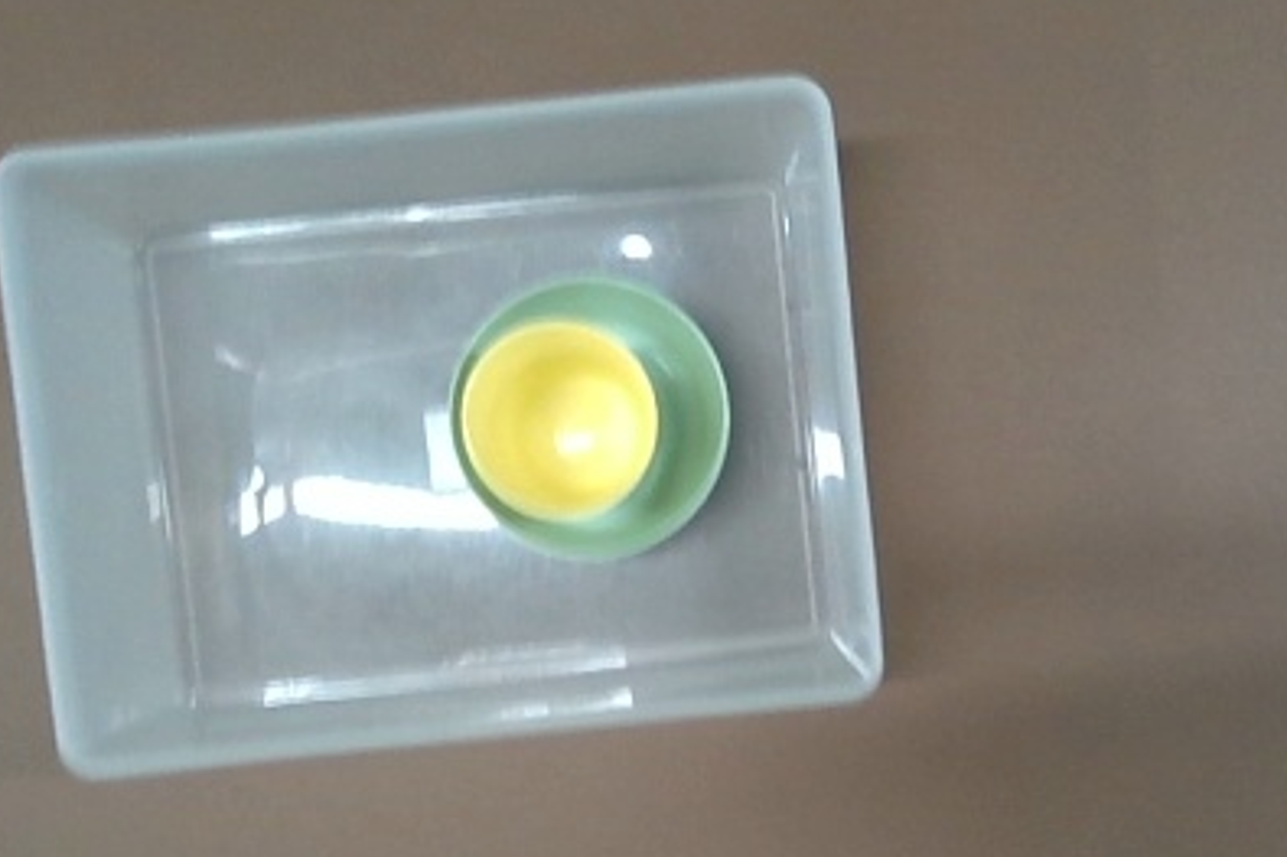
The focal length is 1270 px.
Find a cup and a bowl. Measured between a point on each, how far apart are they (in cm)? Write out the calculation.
Cup: pixel (562, 415), depth ≈ 50.1 cm
Bowl: pixel (685, 428), depth ≈ 53.4 cm
Offset across the image ≈ 4.8 cm
Depth offset = 53.4 - 50.1 = 3.3 cm
Distance = √(offset across the image² + depth offset²) = √(4.8² + 3.3²) = 5.8 cm
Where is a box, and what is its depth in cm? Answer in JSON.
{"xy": [86, 496], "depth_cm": 51.1}
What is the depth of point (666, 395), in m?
0.54
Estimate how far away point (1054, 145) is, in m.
0.58
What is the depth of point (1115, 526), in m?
0.59
